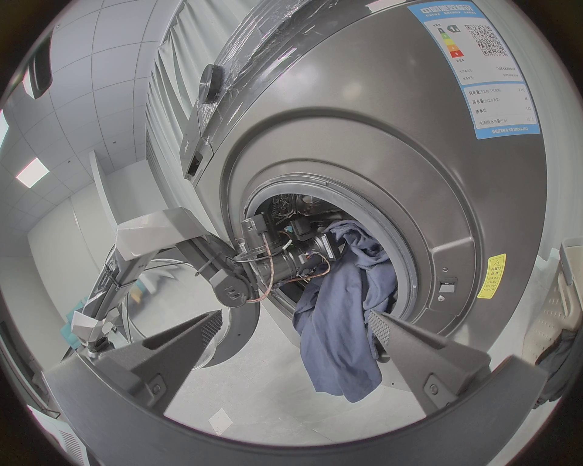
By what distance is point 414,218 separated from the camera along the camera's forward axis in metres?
0.120

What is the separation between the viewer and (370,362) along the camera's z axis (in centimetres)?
21.3

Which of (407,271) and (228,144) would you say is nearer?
(407,271)

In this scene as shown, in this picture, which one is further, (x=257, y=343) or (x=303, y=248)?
(x=257, y=343)

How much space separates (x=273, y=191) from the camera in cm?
20.9

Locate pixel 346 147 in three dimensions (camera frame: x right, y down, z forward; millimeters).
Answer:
(50, -76, 128)

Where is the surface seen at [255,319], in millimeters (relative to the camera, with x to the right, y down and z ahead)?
(-101, 245, 403)

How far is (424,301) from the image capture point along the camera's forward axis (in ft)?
0.472

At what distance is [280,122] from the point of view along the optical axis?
0.150m

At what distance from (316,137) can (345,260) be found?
21.9cm

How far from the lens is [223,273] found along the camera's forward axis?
22.5 cm

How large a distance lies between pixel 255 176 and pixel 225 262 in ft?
0.484

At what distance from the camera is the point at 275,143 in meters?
0.173

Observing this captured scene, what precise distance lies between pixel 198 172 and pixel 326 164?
0.310 m

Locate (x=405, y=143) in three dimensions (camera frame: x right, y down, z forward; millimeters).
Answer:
(86, -67, 93)

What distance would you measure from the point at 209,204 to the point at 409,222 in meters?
0.406

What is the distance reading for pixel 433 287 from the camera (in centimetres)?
13.1

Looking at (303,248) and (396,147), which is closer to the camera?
(396,147)

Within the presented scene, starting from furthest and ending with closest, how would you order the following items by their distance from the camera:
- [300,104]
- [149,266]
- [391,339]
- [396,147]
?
1. [149,266]
2. [300,104]
3. [396,147]
4. [391,339]

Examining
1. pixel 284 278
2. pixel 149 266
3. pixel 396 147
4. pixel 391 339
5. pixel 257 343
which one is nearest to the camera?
pixel 391 339

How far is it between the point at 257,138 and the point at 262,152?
19mm

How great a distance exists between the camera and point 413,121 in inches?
3.13

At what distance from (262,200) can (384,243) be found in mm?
176
